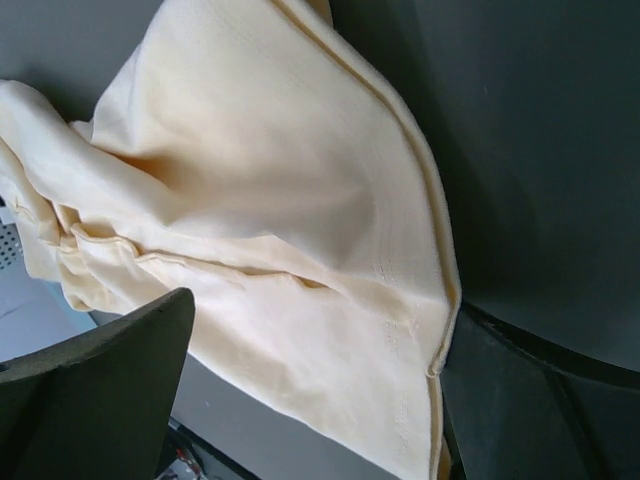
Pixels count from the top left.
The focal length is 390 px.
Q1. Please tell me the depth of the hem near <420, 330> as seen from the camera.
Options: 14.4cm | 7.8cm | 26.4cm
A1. 14.4cm

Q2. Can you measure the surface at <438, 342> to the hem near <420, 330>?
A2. 1.3cm

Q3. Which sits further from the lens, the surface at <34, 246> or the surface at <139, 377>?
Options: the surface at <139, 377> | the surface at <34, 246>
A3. the surface at <34, 246>

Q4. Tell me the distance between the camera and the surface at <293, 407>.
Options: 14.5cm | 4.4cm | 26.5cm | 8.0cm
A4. 26.5cm

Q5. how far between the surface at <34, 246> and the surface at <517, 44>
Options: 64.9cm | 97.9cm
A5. 64.9cm

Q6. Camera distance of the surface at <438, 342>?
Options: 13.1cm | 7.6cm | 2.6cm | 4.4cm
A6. 13.1cm

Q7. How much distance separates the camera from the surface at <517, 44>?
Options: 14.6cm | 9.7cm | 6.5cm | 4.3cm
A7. 9.7cm

